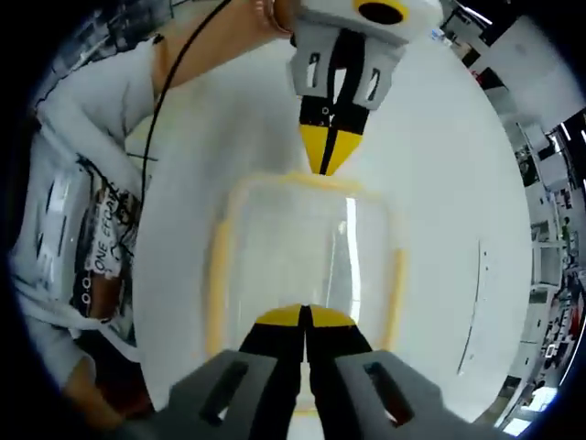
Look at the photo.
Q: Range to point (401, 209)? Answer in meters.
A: 0.24
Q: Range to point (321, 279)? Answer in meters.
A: 0.21
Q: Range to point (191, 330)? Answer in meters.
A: 0.17
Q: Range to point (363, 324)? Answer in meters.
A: 0.20
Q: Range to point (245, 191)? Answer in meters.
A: 0.21
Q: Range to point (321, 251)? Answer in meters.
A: 0.21
